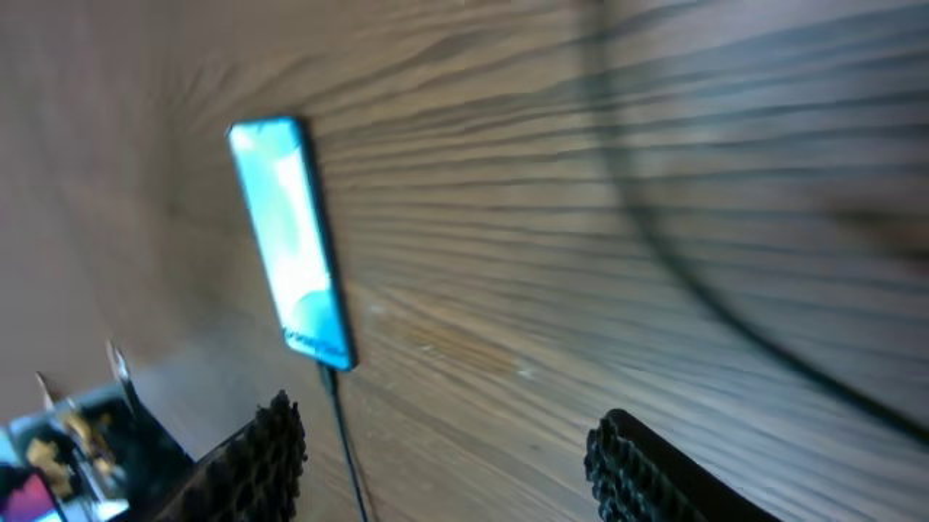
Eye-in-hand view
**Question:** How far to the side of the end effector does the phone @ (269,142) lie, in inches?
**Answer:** 4.3 inches left

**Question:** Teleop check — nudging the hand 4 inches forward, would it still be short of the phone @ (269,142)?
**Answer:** yes

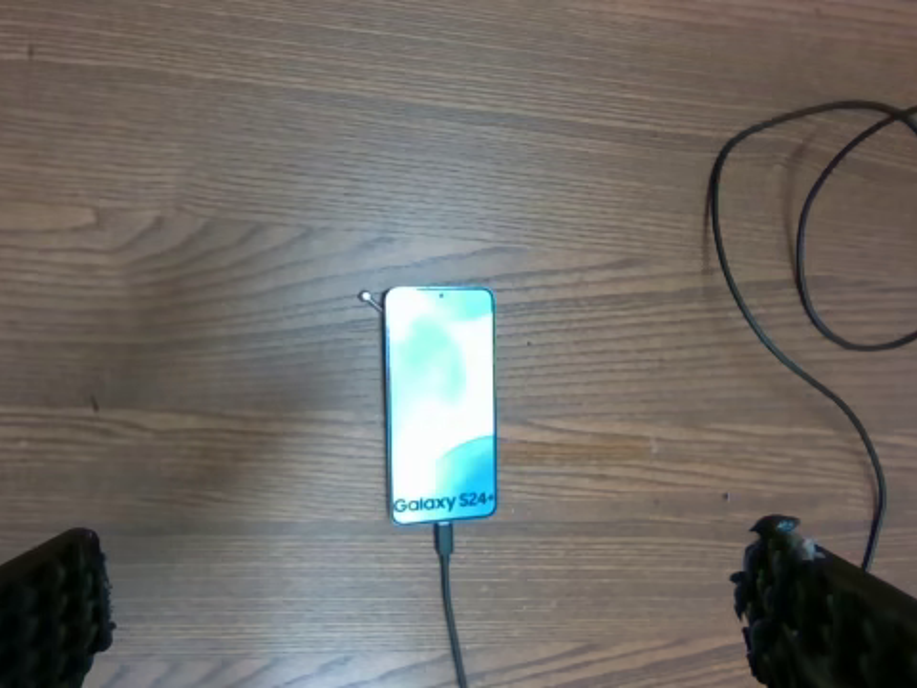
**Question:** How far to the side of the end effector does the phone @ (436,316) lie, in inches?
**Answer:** 0.8 inches right

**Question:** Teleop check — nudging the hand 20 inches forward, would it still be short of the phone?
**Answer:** no

